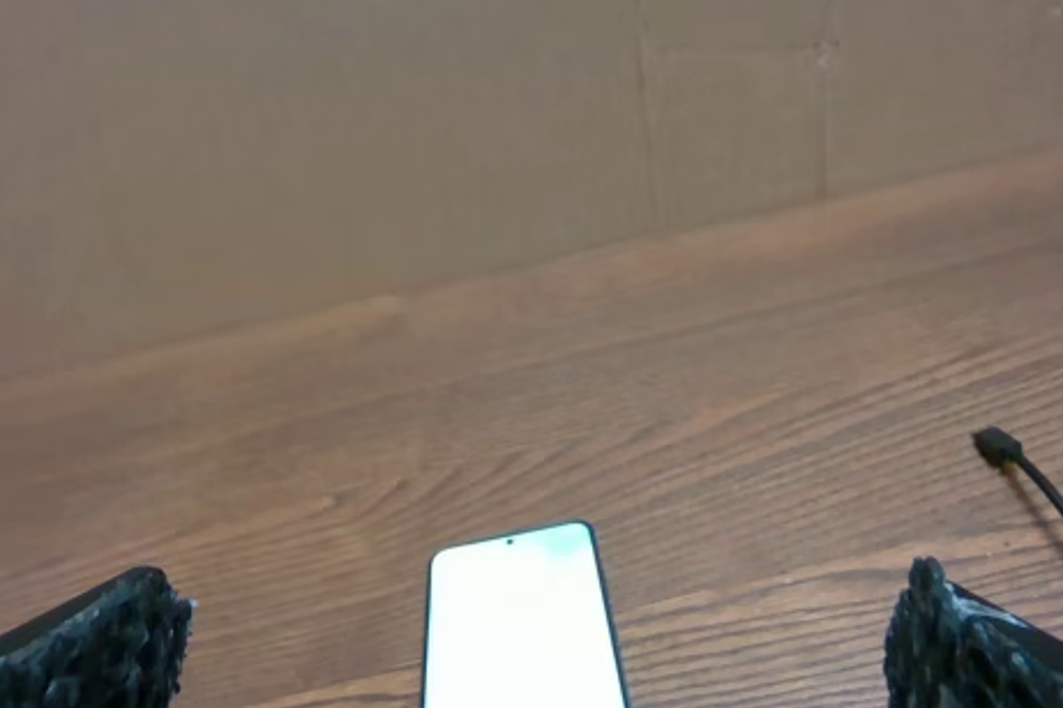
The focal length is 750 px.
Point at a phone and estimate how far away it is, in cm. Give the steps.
Pixel: (522, 674)
Endpoints: (425, 639), (614, 639)
Size in the image = 614 − 425 = 189 px
Real size ≈ 7.5 cm
Depth = focal length × real size ÷ size in the image = 750 × 7.5 ÷ 189 = 29.8 cm
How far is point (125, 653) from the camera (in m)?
0.084
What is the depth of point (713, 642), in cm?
28.3
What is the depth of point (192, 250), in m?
0.587
